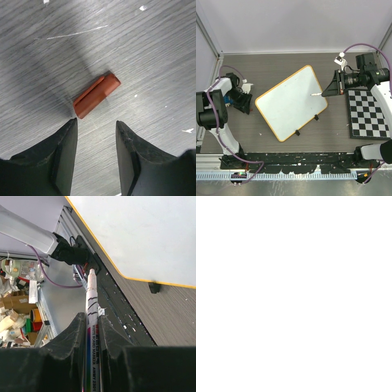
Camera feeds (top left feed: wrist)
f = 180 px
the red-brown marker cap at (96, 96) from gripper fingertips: 2.5 cm
